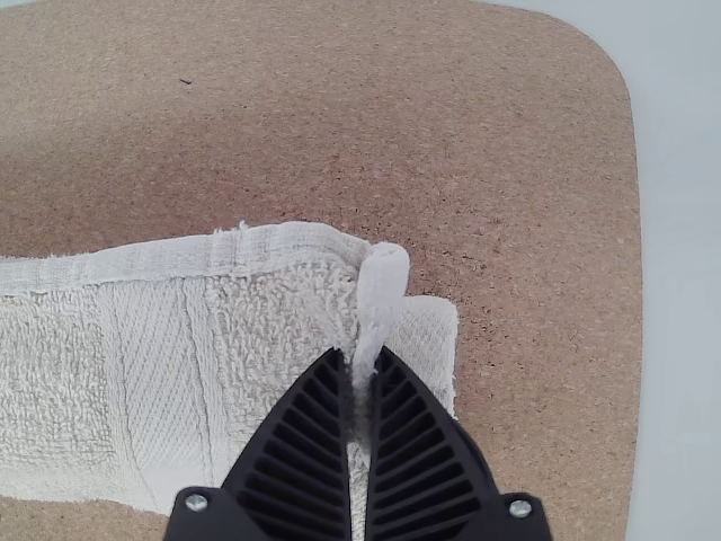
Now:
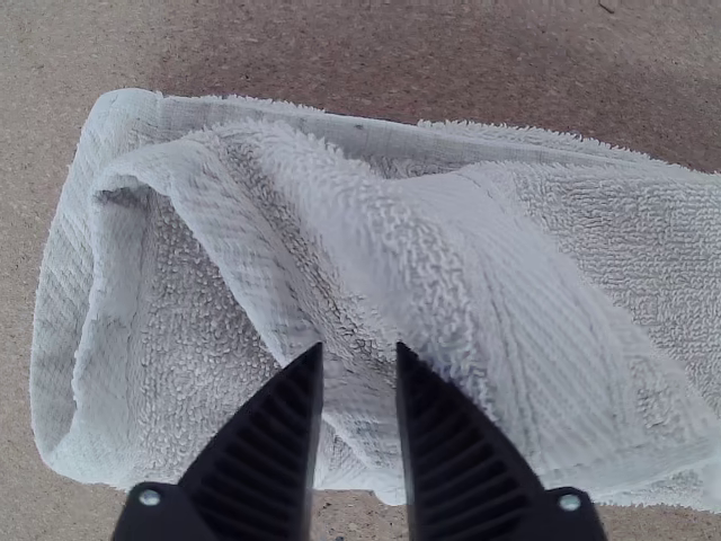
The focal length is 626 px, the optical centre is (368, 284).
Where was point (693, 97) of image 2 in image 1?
[255, 131]
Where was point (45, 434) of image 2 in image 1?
out of view
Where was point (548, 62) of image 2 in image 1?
[126, 137]
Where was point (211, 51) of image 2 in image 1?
out of view
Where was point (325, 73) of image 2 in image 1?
out of view
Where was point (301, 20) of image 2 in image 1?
out of view
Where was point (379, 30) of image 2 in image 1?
[26, 141]
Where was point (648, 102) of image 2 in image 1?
[206, 146]
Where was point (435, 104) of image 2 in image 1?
[48, 186]
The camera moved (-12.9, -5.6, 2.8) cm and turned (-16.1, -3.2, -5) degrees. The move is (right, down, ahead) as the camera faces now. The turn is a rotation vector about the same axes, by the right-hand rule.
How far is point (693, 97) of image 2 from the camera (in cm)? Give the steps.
Same point in image 1: (255, 131)
Lens distortion: too large to triangulate
Depth: about 16.9 cm
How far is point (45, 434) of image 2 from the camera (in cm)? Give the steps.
Same point in image 1: out of view, so can't triangulate
Depth: about 14.7 cm
